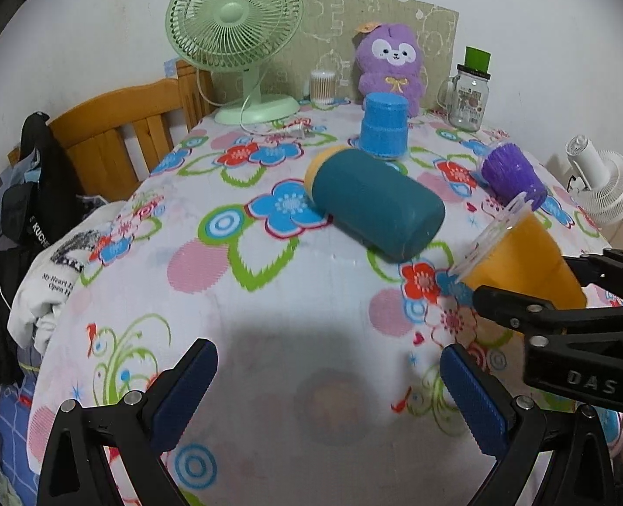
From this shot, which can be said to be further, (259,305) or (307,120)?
(307,120)

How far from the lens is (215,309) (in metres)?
0.18

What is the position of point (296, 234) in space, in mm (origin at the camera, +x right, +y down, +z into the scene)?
(-13, -16, 228)

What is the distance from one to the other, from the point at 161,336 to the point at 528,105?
36.23 inches

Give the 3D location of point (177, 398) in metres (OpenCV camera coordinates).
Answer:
(-0.046, 0.048, 0.072)

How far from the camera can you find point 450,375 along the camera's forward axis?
0.09m

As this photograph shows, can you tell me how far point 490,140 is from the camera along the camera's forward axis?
43.4 cm

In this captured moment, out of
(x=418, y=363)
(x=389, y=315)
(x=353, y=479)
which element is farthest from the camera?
(x=389, y=315)

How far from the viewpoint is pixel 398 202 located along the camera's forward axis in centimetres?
17.8

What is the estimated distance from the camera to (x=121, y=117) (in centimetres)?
50.7

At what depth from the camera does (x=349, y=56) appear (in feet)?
1.57

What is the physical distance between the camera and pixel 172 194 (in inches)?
11.12

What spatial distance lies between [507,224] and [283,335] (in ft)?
0.49

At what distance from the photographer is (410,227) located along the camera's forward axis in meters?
0.17

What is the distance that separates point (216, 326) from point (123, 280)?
11.0 centimetres

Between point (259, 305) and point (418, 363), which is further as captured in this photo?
point (259, 305)

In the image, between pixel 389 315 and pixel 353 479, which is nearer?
pixel 353 479

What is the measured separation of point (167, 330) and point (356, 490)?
15.7 centimetres

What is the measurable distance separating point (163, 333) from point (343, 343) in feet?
0.41

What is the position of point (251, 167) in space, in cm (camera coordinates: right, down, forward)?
(-7.5, -10.7, 31.6)

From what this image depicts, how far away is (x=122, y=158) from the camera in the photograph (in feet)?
1.99

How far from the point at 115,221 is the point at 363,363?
30.3 centimetres

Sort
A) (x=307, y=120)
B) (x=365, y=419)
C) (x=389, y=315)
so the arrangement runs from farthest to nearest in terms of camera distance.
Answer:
(x=307, y=120), (x=389, y=315), (x=365, y=419)
